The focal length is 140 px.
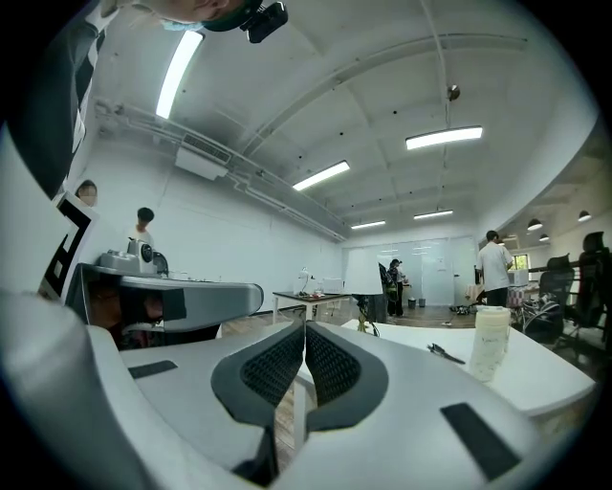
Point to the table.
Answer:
[535,376]

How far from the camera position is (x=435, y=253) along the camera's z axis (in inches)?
154.04

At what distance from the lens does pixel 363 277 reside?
0.481 meters

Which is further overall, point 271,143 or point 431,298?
point 431,298

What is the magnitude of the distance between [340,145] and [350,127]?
457 mm

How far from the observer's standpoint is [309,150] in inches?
105.75

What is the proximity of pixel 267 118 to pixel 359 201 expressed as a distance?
3779 mm

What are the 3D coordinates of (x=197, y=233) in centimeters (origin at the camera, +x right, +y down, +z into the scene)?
(-213.9, -20.7, 243.6)

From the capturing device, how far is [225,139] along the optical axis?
2.149 meters

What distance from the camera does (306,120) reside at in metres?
1.984

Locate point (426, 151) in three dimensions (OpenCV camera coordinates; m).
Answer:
(2.526, -1.953, 2.196)

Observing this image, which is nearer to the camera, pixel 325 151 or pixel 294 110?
pixel 294 110

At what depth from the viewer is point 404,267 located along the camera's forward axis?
453.0cm

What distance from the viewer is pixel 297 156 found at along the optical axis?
2.831m

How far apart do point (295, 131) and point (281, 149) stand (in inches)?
20.69

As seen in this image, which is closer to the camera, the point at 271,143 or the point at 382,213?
the point at 271,143

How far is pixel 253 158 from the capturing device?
109.84 inches

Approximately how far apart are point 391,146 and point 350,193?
1990 millimetres
